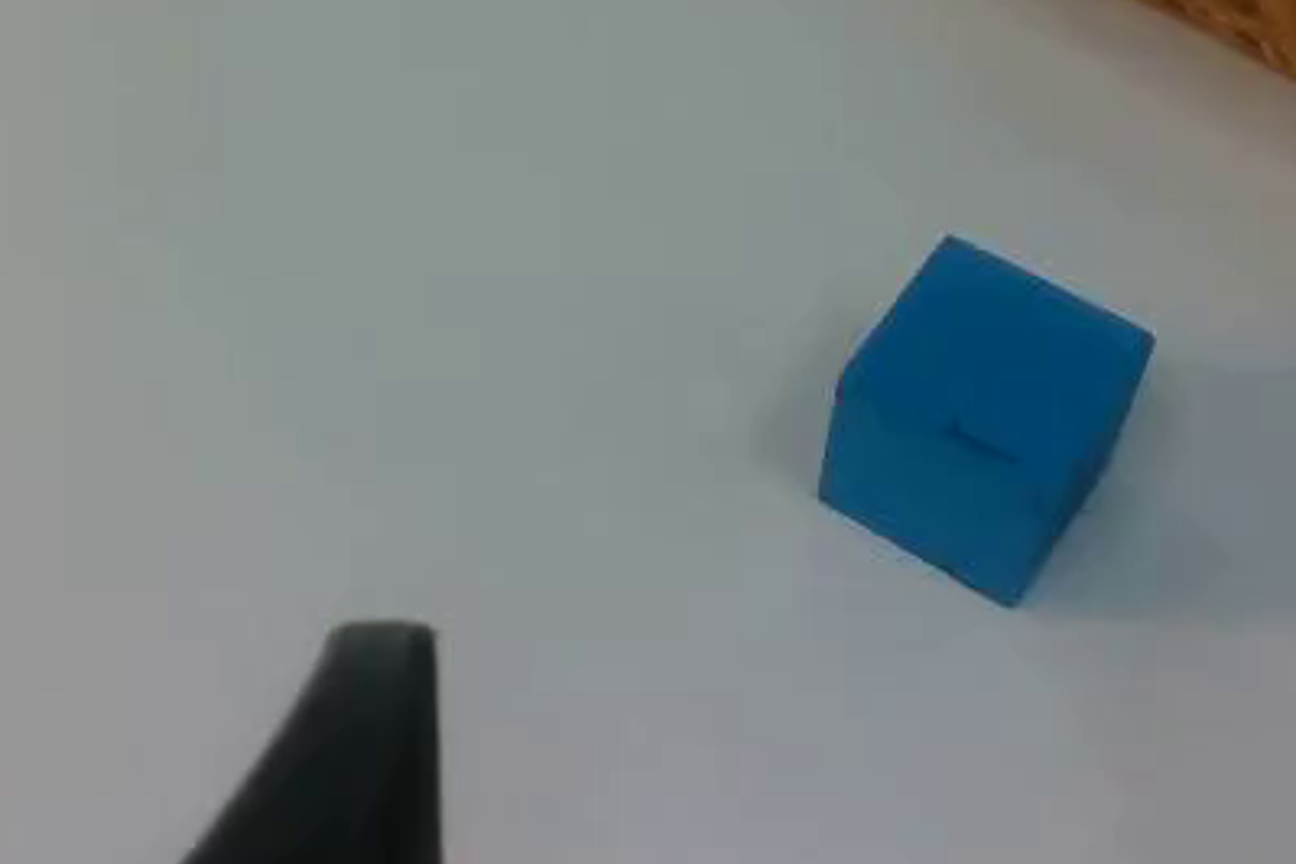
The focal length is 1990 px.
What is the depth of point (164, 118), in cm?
53.3
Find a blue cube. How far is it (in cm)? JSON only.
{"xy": [982, 414], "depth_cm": 41.1}
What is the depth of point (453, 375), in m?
0.48
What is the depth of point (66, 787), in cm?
41.2
